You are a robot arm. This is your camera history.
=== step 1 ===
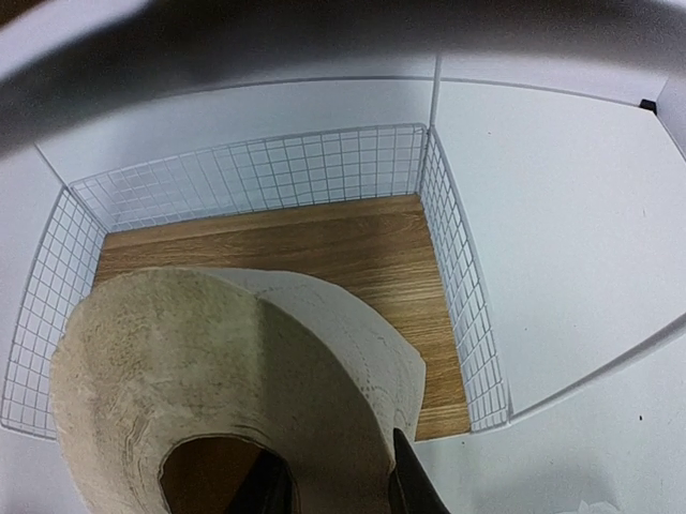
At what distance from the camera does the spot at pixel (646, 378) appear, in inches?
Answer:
It's roughly 8.2 in from the lens.
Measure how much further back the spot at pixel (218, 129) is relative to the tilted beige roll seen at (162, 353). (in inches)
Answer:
Depth difference is 6.5 in.
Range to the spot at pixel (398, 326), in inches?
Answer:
I'd say 9.5 in.
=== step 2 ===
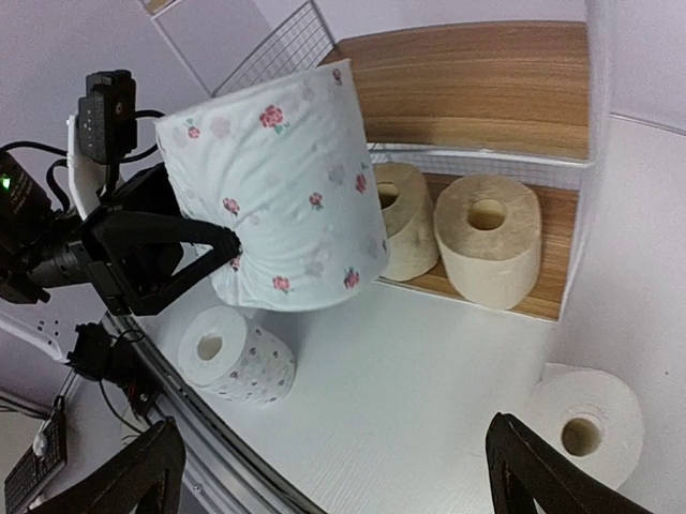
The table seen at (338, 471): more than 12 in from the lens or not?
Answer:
Yes
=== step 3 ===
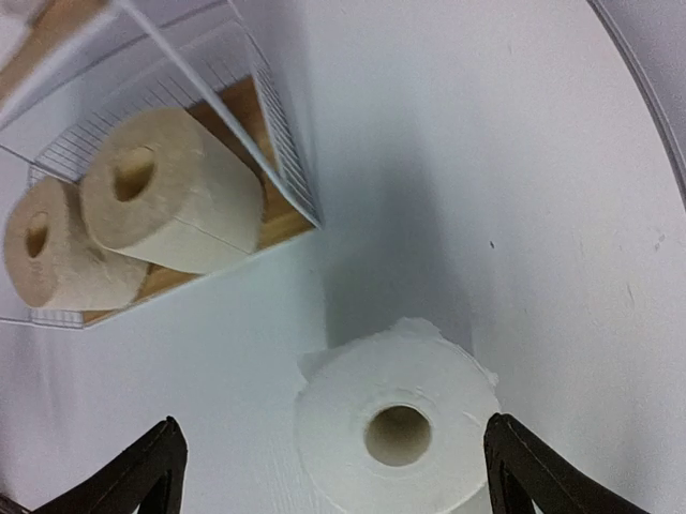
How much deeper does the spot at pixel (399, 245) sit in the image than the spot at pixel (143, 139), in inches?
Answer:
By about 2.7 in.
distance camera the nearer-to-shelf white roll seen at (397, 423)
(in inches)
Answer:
I'd say 7.2 in.
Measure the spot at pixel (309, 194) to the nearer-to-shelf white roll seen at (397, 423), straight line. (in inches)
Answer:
roughly 8.0 in
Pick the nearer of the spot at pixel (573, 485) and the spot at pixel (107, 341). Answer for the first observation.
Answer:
The spot at pixel (107, 341), by the look of it.
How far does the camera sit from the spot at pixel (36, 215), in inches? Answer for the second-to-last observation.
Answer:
That's 7.8 in.
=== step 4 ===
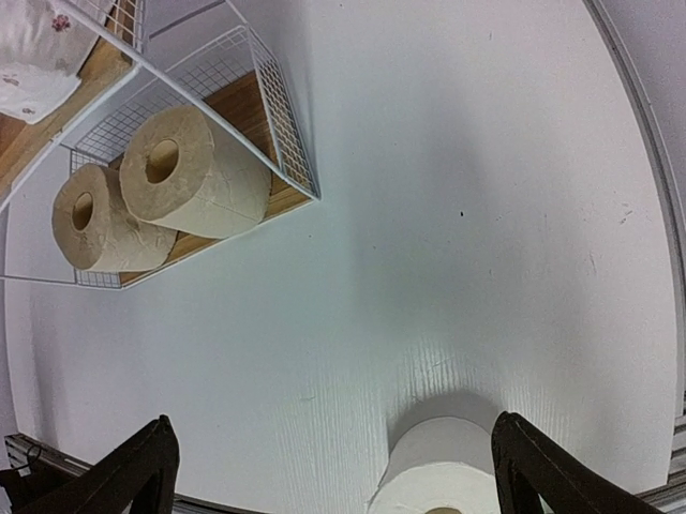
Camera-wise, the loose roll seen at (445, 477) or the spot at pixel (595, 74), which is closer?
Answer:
That would be the loose roll seen at (445, 477).
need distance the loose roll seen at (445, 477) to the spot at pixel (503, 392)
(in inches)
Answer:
About 4.6 in.
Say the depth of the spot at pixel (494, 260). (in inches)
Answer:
I'd estimate 12.3 in.
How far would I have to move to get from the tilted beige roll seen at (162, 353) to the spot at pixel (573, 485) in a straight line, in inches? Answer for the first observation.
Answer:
It comes to 10.4 in.
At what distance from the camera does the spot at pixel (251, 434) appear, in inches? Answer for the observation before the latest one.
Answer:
Somewhere near 11.4 in.
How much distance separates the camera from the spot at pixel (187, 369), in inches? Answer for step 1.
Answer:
Its depth is about 3.0 in.
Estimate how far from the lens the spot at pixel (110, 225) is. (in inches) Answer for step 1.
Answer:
It's about 11.9 in away.
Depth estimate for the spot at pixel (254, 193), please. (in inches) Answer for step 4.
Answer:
Close to 13.4 in.
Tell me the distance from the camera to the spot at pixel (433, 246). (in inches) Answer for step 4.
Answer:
Somewhere near 13.0 in.
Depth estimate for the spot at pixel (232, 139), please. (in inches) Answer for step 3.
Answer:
Looks like 13.3 in.
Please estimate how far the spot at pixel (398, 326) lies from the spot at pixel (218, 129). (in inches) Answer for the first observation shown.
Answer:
They're about 7.3 in apart.
